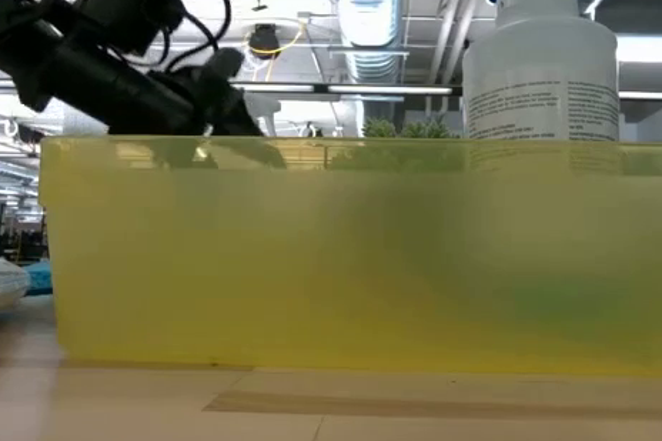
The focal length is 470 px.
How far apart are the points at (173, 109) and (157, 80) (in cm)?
3.7
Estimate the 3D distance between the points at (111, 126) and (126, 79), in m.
0.043
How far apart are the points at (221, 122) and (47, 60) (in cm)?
14.5
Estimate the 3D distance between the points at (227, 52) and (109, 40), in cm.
11.2
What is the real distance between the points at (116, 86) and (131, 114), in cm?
2.5
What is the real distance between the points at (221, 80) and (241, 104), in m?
0.065
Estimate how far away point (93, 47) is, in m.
0.392
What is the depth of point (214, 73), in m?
0.358
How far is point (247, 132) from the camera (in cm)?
42.1
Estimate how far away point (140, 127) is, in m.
0.400
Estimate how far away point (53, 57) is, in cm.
37.4
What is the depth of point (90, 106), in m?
0.392
